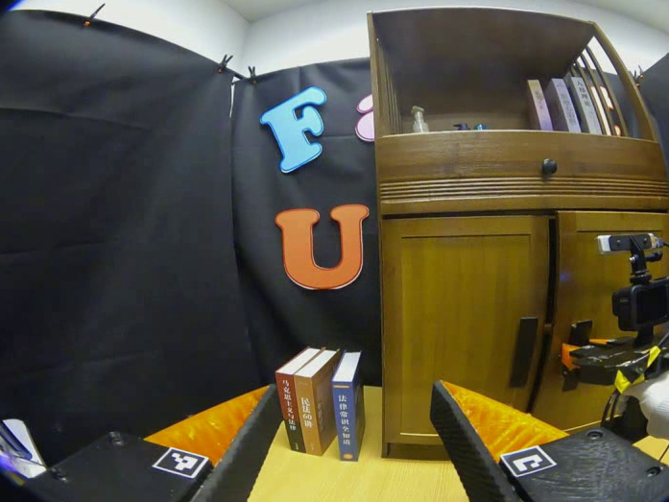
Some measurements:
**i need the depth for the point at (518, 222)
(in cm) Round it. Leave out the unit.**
41

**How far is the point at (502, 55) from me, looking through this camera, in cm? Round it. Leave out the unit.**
57

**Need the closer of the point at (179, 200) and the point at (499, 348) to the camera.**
point at (499, 348)

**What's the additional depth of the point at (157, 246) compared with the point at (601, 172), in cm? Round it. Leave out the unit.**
44

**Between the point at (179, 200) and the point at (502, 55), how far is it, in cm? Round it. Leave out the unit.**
104

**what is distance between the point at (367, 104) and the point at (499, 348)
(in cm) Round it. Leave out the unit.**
92

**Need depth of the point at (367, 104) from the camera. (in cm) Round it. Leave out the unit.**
94

